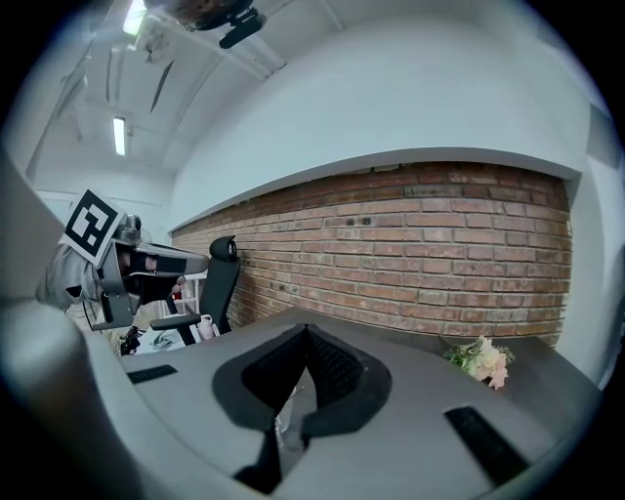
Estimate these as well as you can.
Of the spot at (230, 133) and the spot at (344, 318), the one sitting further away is the spot at (230, 133).
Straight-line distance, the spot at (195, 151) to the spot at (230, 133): 145 cm.
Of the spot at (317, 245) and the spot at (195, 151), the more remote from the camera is the spot at (195, 151).
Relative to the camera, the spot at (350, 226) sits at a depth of 63 cm.
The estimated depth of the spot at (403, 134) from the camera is 39 cm.
